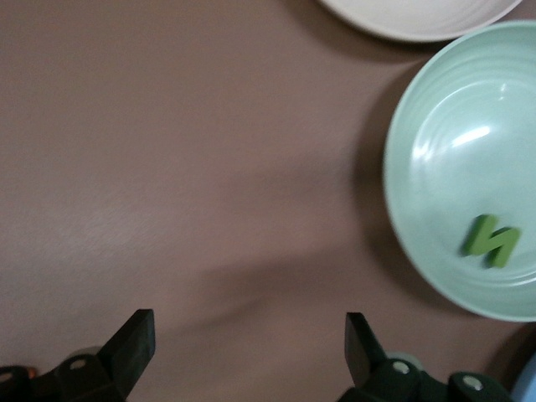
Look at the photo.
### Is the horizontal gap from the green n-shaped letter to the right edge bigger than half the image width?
No.

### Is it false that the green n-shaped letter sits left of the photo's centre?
Yes.

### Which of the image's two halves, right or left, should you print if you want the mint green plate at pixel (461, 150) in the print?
Right.

